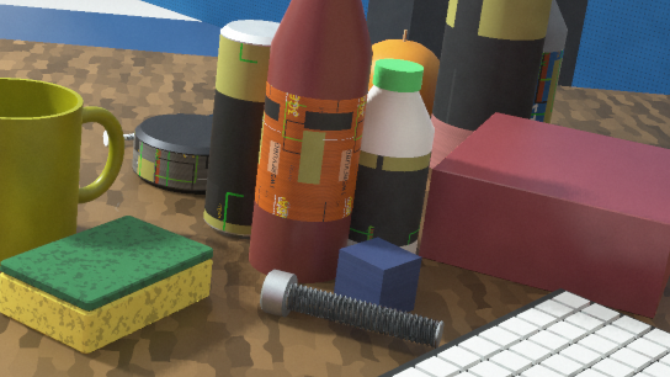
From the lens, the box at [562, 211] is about 742 millimeters away.
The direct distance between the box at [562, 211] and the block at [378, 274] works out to 134 millimeters.
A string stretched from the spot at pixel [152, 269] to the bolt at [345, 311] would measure 108 millimeters.
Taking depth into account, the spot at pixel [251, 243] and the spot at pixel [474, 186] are 143 millimeters apart.
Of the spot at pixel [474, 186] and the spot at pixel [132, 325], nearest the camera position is the spot at pixel [132, 325].
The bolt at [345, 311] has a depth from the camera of 662 millimeters.
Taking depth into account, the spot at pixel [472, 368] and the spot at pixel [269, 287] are 124 millimeters apart.
